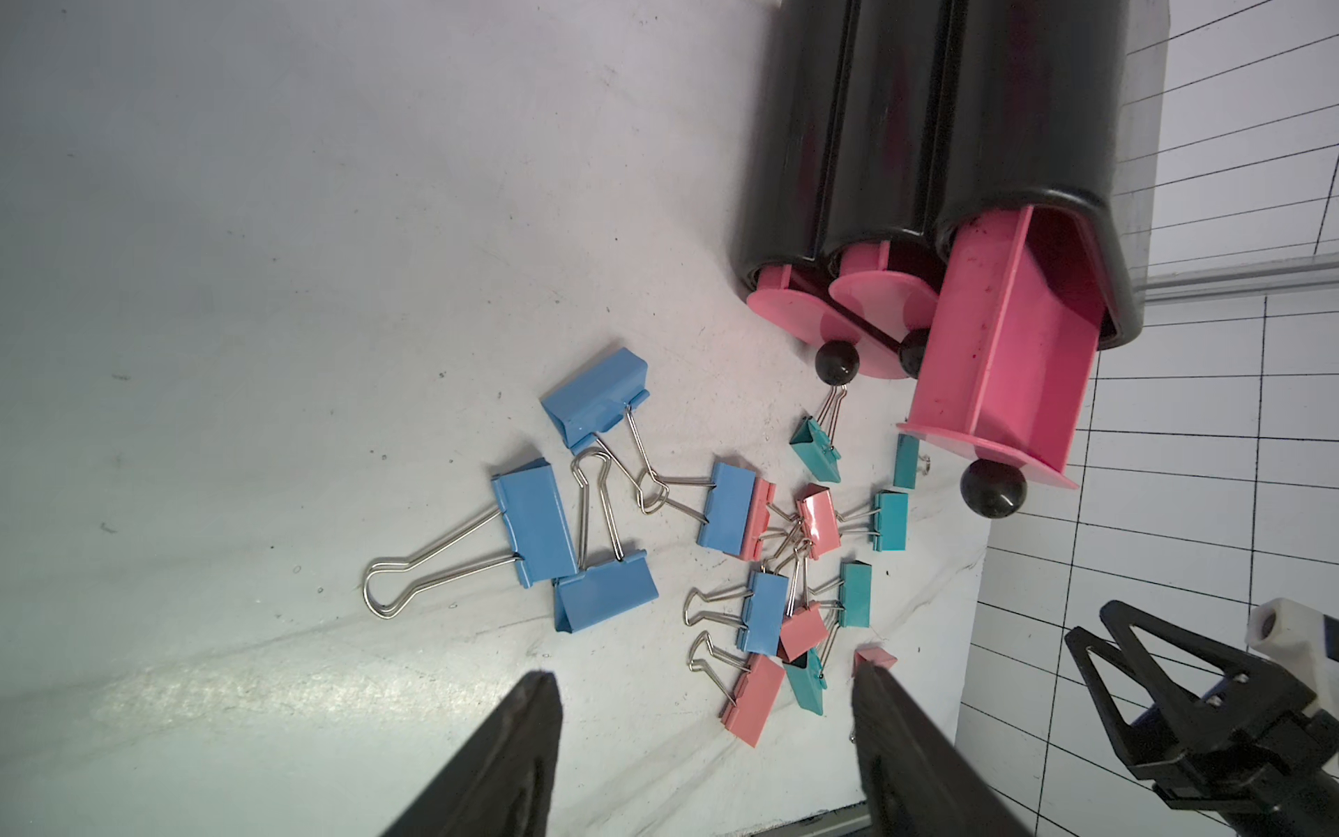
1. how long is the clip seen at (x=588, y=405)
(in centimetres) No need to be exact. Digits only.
5
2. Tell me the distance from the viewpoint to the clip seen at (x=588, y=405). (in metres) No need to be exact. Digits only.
0.22
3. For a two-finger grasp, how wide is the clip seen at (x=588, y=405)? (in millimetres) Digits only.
30
